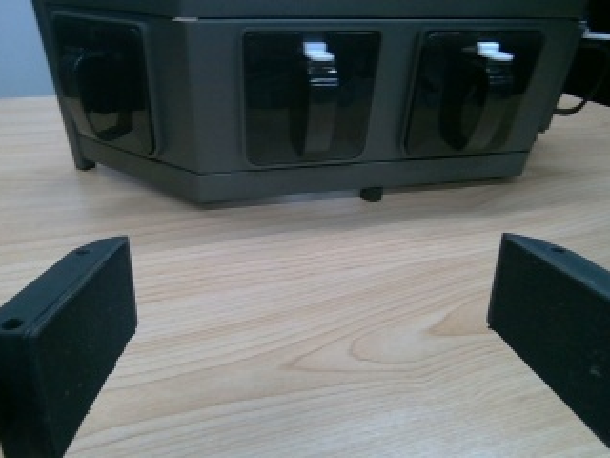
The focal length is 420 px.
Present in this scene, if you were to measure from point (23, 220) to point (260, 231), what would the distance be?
5.56 inches

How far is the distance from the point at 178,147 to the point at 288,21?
3.54 inches

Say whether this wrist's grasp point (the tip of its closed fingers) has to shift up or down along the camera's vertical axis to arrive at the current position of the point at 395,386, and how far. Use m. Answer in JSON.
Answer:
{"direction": "down", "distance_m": 0.050}

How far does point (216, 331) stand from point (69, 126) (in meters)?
0.20

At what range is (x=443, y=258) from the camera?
0.739 feet

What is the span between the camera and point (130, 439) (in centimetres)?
12.8

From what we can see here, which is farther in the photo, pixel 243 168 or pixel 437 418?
pixel 243 168

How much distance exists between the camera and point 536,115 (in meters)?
0.28

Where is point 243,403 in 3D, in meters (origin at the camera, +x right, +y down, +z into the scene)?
(-0.022, 0.061, 0.143)

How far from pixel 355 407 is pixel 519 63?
0.21 meters

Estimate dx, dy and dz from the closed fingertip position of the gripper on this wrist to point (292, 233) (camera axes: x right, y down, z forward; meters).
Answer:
(-0.007, -0.005, 0.124)

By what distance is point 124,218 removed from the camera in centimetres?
23.9

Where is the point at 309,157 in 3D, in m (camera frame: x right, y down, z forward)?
(0.002, -0.041, 0.240)

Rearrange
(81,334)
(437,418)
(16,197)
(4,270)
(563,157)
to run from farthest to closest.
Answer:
1. (563,157)
2. (16,197)
3. (4,270)
4. (437,418)
5. (81,334)

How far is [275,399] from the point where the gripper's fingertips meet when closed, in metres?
0.06

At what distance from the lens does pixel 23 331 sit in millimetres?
57

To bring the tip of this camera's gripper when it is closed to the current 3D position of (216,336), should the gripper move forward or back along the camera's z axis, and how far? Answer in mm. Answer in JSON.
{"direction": "forward", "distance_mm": 54}

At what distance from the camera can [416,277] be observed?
210 millimetres

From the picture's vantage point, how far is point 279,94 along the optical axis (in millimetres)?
218

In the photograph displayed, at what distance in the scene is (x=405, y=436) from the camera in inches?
5.44

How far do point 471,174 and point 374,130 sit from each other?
0.292 ft

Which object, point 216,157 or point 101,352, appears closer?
point 101,352

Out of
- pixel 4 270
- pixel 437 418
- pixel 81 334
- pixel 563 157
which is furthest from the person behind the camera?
pixel 563 157

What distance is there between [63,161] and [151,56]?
0.480ft

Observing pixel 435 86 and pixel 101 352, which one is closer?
pixel 101 352

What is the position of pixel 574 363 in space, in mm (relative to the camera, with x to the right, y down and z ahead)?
(47, 24, 76)

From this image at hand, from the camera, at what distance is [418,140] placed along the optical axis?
0.843ft
